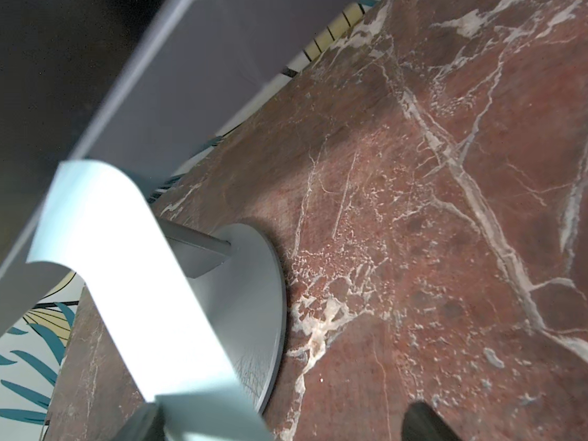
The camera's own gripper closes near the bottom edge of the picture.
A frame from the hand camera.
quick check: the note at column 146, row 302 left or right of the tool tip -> left
